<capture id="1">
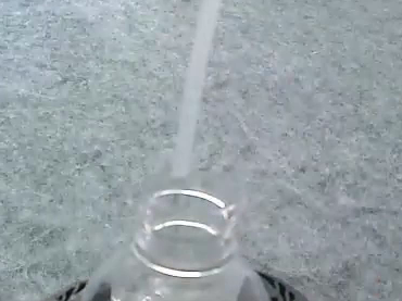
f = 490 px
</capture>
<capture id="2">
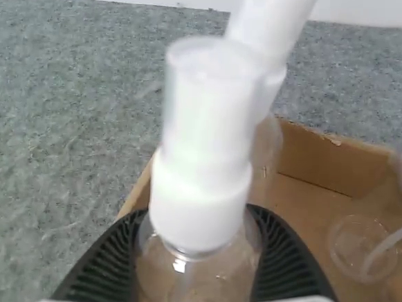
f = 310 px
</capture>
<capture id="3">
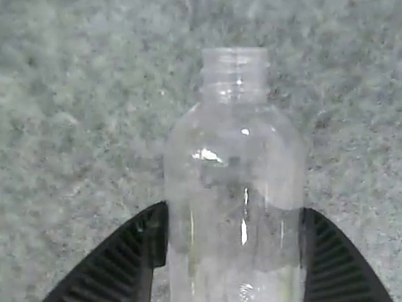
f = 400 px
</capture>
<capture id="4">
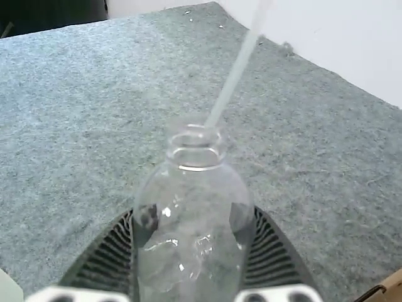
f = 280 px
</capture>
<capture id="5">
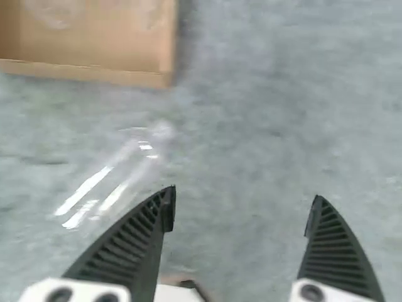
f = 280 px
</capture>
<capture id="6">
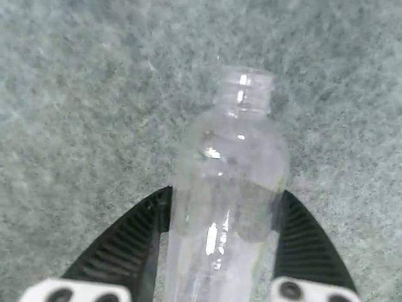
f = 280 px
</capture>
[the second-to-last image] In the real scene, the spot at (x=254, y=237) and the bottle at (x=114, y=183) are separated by 139 mm, point to point.
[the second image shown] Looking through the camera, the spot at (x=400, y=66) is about 265 mm away.
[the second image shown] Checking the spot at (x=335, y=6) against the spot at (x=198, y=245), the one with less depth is the spot at (x=198, y=245).
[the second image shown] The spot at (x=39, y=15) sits 315 mm from the camera.
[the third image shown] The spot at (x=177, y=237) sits 131 mm from the camera.
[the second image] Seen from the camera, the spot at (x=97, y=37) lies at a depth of 295 mm.
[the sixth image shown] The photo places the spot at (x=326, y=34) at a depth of 133 mm.
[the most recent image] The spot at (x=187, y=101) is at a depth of 133 mm.
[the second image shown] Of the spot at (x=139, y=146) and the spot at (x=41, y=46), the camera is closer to the spot at (x=139, y=146).
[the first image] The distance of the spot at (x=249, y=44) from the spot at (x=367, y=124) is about 100 mm.
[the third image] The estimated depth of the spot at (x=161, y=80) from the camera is 131 mm.
